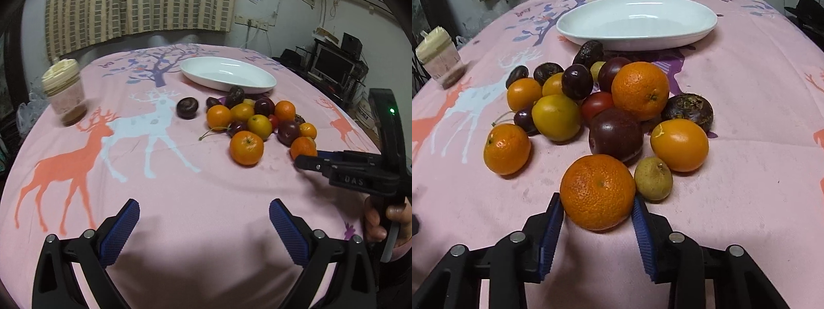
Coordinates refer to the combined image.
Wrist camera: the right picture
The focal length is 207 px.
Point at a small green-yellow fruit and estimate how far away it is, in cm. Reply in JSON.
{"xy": [652, 179], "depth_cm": 11.3}
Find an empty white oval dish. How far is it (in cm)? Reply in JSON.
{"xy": [637, 21], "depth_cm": 30.2}
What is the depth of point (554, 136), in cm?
16.0
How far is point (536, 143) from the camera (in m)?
0.177
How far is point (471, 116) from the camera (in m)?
0.232
